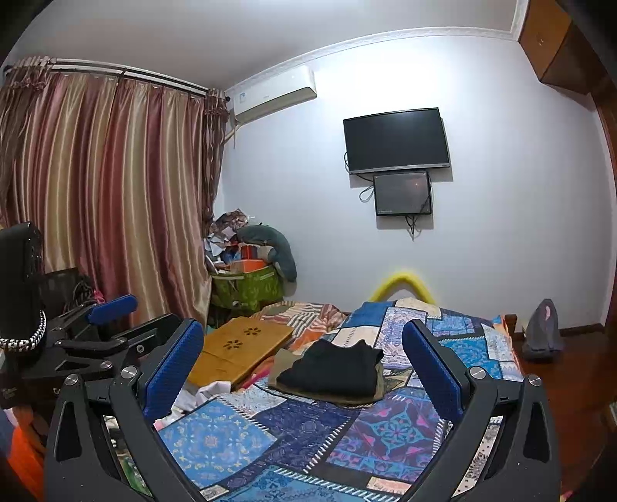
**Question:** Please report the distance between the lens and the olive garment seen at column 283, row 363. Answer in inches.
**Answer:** 26.4

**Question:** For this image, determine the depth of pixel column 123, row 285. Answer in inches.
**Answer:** 51.1

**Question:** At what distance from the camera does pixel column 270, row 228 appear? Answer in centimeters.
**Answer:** 195.4

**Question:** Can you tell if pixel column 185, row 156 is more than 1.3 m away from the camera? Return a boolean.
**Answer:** True

